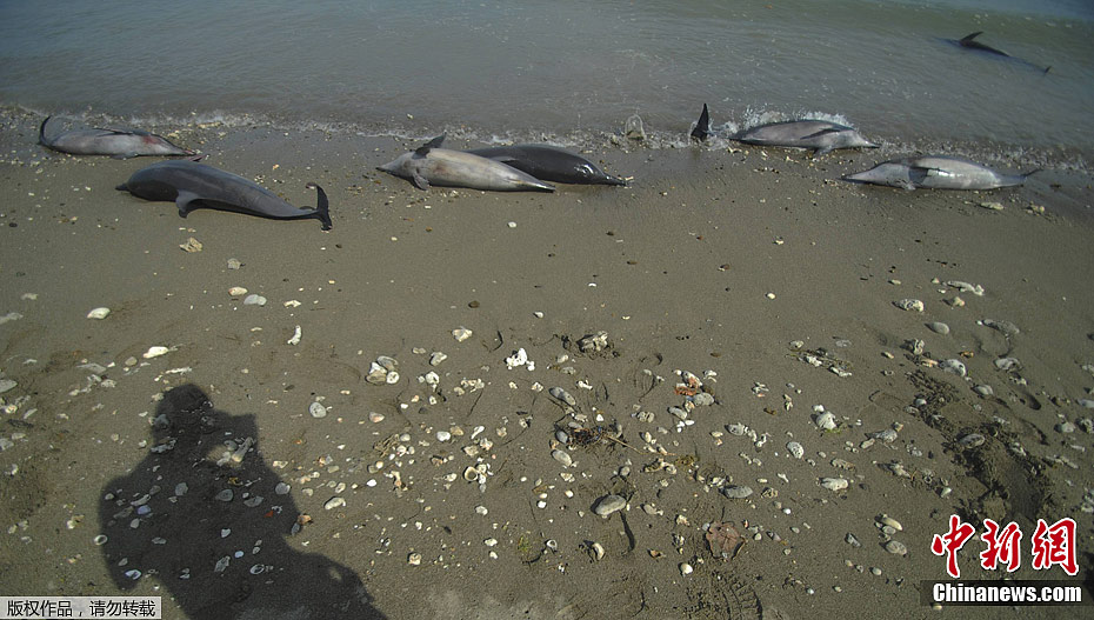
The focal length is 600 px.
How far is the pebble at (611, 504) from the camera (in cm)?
383.0
